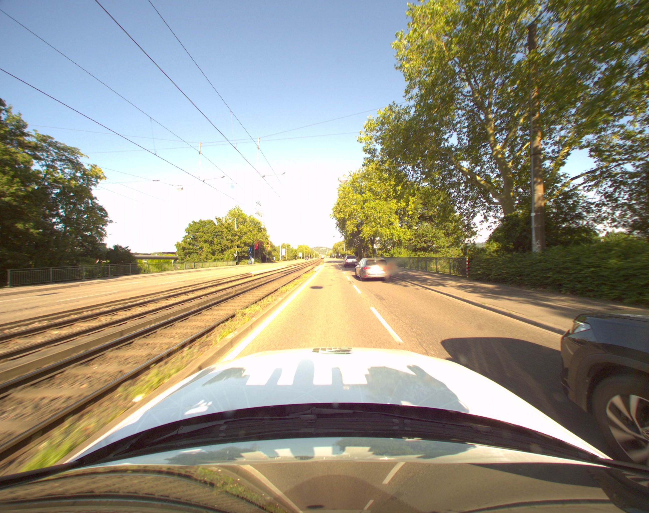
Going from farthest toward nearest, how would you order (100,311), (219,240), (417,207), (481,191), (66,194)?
(219,240) → (417,207) → (66,194) → (481,191) → (100,311)

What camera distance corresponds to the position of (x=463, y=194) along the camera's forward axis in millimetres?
20359

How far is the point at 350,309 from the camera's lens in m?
6.97

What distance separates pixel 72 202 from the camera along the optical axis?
25.2 metres

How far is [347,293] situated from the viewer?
999 cm

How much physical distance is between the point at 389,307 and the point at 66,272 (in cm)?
2699

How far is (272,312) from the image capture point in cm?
663

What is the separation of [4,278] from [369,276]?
28.3m

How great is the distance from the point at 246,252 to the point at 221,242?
28.8ft

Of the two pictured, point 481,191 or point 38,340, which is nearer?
point 38,340

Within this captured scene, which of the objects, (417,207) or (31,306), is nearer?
(31,306)

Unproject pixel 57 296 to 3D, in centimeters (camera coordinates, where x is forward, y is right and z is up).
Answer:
(1197, -1338, -204)

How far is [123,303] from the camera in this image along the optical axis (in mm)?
9548

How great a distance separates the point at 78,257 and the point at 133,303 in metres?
24.0

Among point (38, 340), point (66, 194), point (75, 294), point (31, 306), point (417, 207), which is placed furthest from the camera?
point (417, 207)

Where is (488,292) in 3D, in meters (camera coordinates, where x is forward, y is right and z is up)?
(8.93, 5.88, -1.35)

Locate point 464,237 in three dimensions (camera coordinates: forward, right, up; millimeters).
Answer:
(21301, 11851, 1514)

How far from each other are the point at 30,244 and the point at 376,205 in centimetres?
4018

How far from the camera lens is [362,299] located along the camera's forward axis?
8.75m

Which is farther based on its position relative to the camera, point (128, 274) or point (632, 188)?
point (128, 274)

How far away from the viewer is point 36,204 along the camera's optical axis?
18113 mm

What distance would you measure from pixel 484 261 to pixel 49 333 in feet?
54.2

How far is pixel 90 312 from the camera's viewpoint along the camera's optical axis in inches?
318
